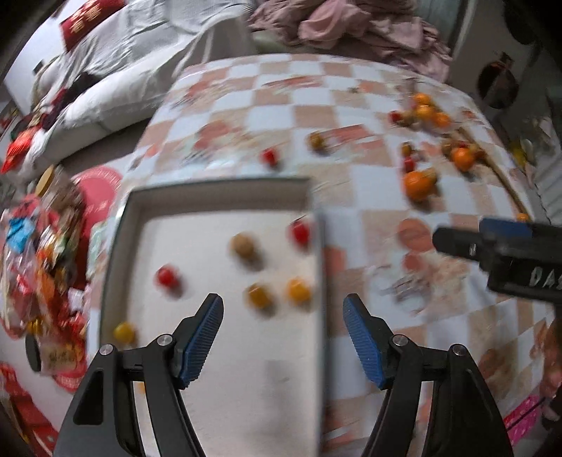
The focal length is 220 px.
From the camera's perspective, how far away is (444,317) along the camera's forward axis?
6.83 inches

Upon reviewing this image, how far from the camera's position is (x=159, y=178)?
0.818ft

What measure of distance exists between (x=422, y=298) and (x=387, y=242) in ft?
0.23

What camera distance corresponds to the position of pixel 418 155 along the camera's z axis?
252 mm

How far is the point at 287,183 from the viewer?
0.667ft

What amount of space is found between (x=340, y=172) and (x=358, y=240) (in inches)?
3.40

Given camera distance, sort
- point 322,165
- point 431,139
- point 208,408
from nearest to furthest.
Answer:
1. point 208,408
2. point 322,165
3. point 431,139

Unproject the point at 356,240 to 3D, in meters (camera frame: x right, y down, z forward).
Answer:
(0.073, 0.001, 0.209)

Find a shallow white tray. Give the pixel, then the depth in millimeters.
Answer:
[218,196], 222 millimeters

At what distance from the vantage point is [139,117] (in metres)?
0.89

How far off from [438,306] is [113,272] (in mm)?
344

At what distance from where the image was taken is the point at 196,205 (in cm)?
22.6

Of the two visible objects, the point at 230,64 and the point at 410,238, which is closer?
the point at 410,238

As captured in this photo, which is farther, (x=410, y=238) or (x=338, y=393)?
(x=410, y=238)

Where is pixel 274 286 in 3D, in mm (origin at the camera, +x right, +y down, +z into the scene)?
(-7, 41, 190)

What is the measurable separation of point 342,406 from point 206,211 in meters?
0.24

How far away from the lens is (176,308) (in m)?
0.18

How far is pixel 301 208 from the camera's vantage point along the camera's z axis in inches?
8.70
